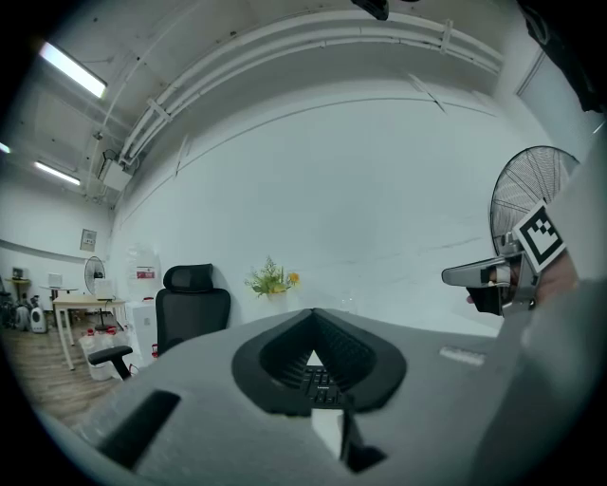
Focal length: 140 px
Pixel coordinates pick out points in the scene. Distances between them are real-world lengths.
Q: how far away is the spot at column 352, row 158 from the spot at column 395, row 170
No need to be exact.
A: 228 millimetres
Q: Which one is more distant from the lens: the spot at column 247, row 200 or the spot at column 347, row 305?
A: Probably the spot at column 247, row 200.
Q: What's the depth of the spot at column 369, row 164 in this frame? No need to be exact.
A: About 643 millimetres.
Q: Please report the distance between the lens and the spot at column 352, row 158. No need to be exact.
A: It's roughly 670 millimetres from the lens.
